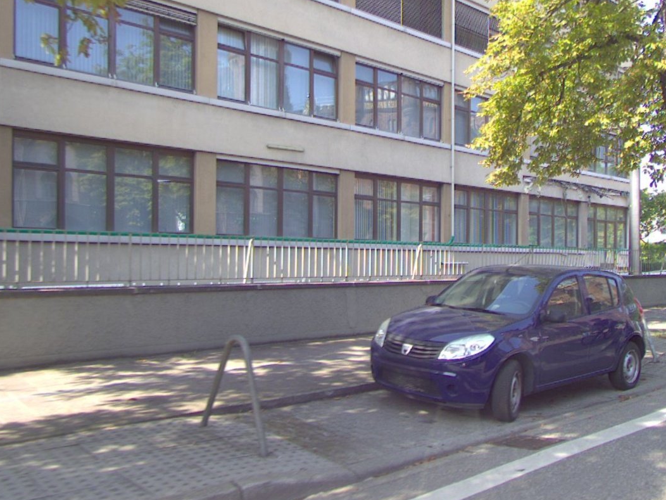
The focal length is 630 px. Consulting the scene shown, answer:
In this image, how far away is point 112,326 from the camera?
27.7 feet

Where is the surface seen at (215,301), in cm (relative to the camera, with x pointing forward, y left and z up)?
(943, 176, -75)

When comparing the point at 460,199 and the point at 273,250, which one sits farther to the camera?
the point at 460,199

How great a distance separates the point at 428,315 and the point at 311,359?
2.42m

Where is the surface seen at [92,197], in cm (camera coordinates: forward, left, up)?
(1776, 676, 142)

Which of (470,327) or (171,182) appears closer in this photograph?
(470,327)

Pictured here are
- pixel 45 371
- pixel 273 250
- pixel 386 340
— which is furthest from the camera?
pixel 273 250

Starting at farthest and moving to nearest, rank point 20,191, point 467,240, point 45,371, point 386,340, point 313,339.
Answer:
1. point 467,240
2. point 20,191
3. point 313,339
4. point 45,371
5. point 386,340

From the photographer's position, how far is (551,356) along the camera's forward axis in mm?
6670

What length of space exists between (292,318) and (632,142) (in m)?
9.88

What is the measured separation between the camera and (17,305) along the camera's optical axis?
7691 millimetres

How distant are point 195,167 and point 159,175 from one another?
118 cm

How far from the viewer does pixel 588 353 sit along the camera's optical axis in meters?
7.13

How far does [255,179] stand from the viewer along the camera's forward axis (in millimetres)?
21251

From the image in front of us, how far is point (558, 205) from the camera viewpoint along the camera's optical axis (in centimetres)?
3348

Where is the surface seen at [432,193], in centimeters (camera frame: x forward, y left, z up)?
(3065, -484, 264)

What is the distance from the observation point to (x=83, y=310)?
821 cm

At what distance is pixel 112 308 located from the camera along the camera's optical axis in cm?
844

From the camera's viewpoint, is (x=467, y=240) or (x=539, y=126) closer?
(x=539, y=126)

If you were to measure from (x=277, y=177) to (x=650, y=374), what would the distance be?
14853 millimetres

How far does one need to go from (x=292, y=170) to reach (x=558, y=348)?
53.7 feet

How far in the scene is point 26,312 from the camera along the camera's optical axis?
777 cm

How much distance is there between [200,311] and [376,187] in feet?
51.9
